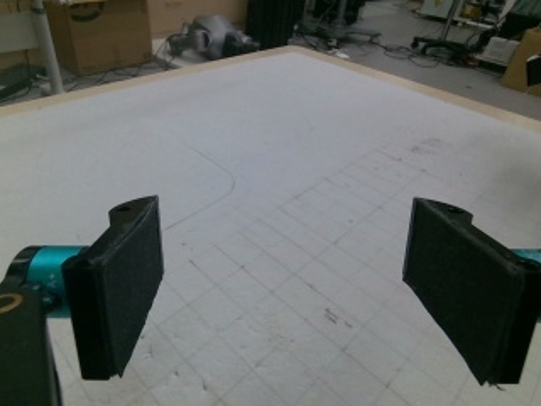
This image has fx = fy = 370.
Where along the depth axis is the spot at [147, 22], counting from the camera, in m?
2.305 m

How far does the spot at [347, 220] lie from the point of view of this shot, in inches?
10.3 in

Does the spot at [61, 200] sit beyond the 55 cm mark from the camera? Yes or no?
No

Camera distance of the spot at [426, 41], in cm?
315.2 cm

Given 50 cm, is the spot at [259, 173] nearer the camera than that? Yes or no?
Yes

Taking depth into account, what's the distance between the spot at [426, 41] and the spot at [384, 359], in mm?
3532 mm

